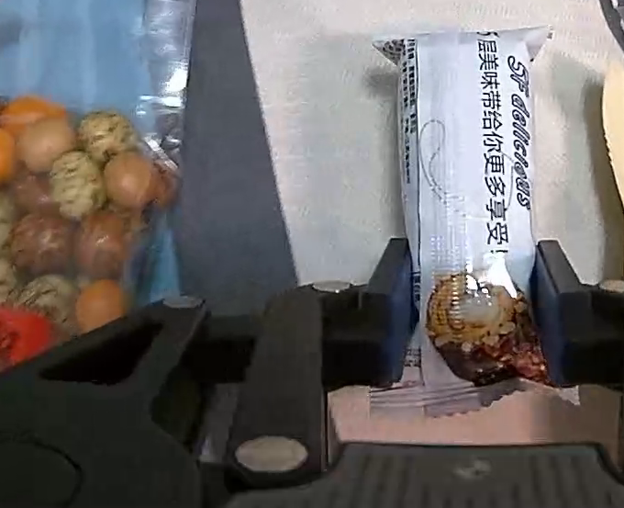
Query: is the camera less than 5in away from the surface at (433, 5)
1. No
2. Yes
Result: 1
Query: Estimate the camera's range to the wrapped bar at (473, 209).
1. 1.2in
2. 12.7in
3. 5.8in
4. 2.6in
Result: 3
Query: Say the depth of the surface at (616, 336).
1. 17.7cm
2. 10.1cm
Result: 2
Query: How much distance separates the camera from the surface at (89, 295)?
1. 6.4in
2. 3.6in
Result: 1
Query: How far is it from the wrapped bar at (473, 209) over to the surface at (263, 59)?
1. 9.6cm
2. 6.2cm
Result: 1
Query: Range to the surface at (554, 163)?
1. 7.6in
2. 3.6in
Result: 1
